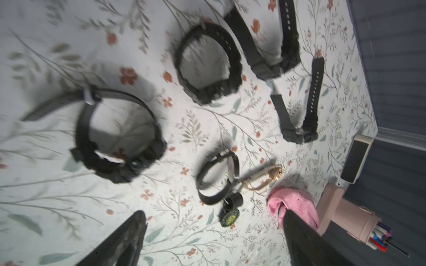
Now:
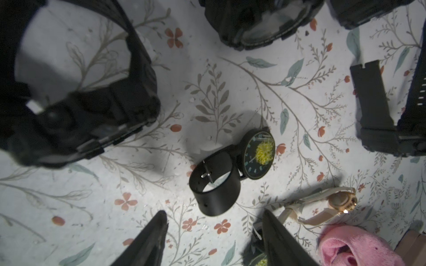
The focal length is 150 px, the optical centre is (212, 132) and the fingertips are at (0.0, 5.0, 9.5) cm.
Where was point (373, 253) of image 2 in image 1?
[297, 202]
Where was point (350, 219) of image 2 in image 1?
[285, 183]
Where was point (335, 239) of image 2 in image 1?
[275, 198]
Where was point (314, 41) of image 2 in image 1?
[246, 86]
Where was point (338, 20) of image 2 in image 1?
[256, 76]
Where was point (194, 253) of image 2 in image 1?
[188, 219]
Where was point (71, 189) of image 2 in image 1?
[116, 193]
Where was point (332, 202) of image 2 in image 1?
[270, 174]
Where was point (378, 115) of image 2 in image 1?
[286, 122]
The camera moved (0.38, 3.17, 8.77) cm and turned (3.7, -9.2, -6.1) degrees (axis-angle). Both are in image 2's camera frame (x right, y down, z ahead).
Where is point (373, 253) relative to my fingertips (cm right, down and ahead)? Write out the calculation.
Match in image 1: (297, 202)
Lens distortion: small
Without the rotation = (297, 202) rotated by (-3.7, 9.2, 6.1) degrees = (326, 235)
Shift in x = 326 - 373 = -47 px
Pixels from centre = 326 - 212 = 114 px
Depth = (focal length * move right - pixels from centre * move ahead) / shift = (150 * 0.38 - 114 * 8.77) / (-47) = (57 - 999.78) / (-47) = -942.78 / (-47) = 20.1 cm
Right of the camera: about 21.8 cm
Down from the camera: about 15.2 cm
From the fingertips = (right, down, depth) - fingertips = (21.8, 15.2, 20.1) - (0.0, 5.0, 9.5) = (21.8, 10.2, 10.6) cm
Is that point where the fingertips would close? no
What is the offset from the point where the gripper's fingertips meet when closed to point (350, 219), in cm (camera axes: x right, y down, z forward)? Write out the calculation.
Match in image 1: (285, 183)
Lens distortion: small
Without the rotation = (285, 183) rotated by (-3.7, 9.2, 6.1) degrees = (313, 210)
Shift in x = 313 - 350 = -37 px
Pixels from centre = 313 - 212 = 101 px
Depth = (focal length * move right - pixels from centre * move ahead) / shift = (150 * 0.38 - 101 * 8.77) / (-37) = (57 - 885.77) / (-37) = -828.77 / (-37) = 22.4 cm
Right of the camera: about 20.7 cm
Down from the camera: about 12.2 cm
From the fingertips = (right, down, depth) - fingertips = (20.7, 12.2, 22.4) - (0.0, 5.0, 9.5) = (20.7, 7.2, 12.9) cm
Is that point where the fingertips would close? no
